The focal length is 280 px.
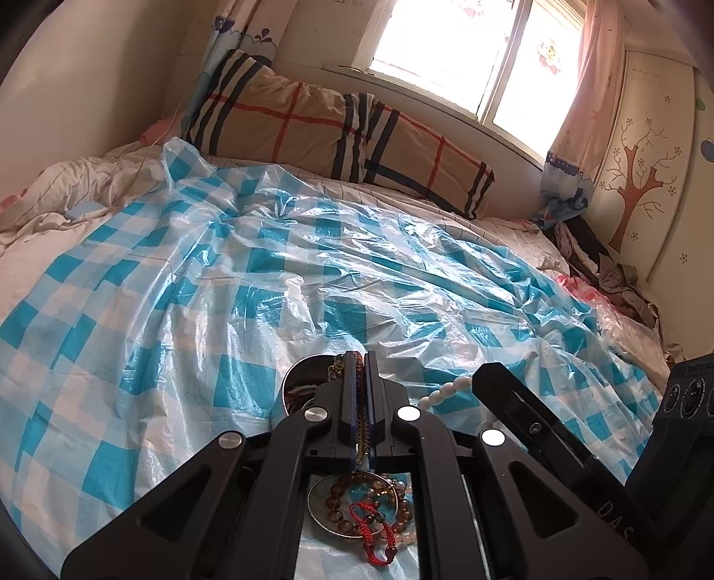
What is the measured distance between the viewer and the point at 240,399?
0.687 ft

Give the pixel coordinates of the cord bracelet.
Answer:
[361, 428]

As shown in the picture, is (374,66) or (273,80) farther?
(374,66)

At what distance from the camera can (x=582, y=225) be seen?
3.513 feet

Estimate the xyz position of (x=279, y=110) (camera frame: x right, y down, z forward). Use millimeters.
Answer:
(-244, -581, 728)

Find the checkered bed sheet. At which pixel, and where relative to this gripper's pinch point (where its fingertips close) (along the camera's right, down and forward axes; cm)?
(187,321), offset (-17.4, -0.3, 11.9)

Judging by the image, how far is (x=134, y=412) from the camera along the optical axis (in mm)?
162

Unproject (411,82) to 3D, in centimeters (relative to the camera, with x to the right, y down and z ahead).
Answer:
(27.6, -101.7, 104.0)

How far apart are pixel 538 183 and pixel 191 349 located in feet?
5.241

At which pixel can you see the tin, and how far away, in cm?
[298, 387], 22.9 cm

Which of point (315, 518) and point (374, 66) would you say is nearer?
point (315, 518)

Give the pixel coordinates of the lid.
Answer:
[339, 528]

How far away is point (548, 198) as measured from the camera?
1180 millimetres

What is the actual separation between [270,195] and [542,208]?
140.5cm

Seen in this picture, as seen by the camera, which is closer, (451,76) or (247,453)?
(247,453)

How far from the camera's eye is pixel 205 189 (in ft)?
1.785

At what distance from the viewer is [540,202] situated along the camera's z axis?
1.205 metres

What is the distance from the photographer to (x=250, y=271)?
0.370 meters

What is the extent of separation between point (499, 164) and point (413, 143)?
506 millimetres

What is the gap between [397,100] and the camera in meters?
0.906

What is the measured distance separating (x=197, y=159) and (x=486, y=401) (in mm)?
783
